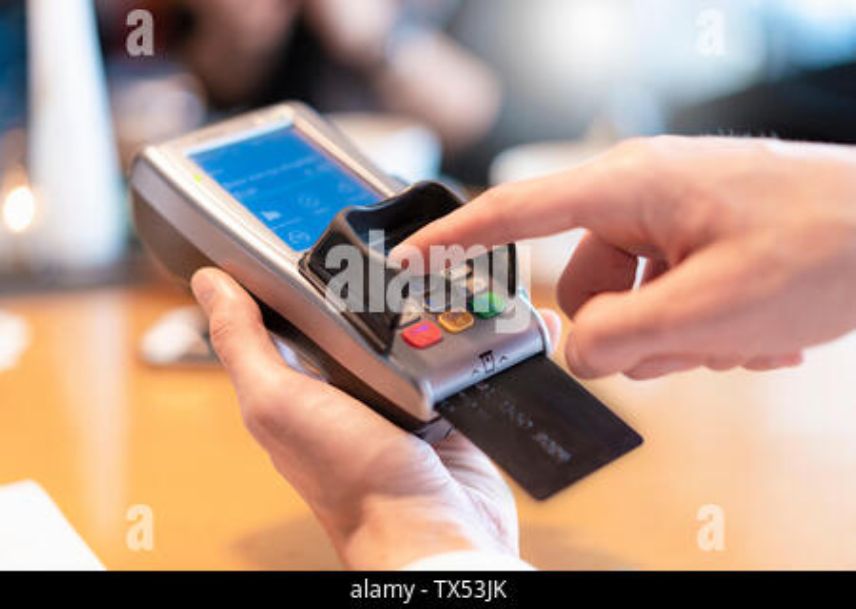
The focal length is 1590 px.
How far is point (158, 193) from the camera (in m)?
0.654
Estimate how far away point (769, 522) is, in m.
0.641
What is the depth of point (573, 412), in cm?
57.4
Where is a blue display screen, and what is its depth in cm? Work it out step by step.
Position in the image: (286, 183)
Edges: (191, 153), (375, 202)
Size in pixels = √((375 − 191)² + (202 − 153)²) = 190 px
Actual size ≈ 7.9 cm
Distance = focal length × actual size ÷ size in pixels = 1590 × 7.9 ÷ 190 = 66.1 cm
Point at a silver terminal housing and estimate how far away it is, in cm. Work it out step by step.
Position in the image: (280, 282)
Edges: (139, 153), (486, 377)
Size in pixels = √((486 − 139)² + (377 − 153)²) = 413 px
Actual size ≈ 16.1 cm
Distance = focal length × actual size ÷ size in pixels = 1590 × 16.1 ÷ 413 = 62.0 cm
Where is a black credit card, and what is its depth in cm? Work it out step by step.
Position in the image: (539, 425)
Edges: (444, 400), (634, 448)
Size in pixels = √((634 − 444)² + (448 − 400)²) = 196 px
Actual size ≈ 7.0 cm
Distance = focal length × actual size ÷ size in pixels = 1590 × 7.0 ÷ 196 = 56.8 cm
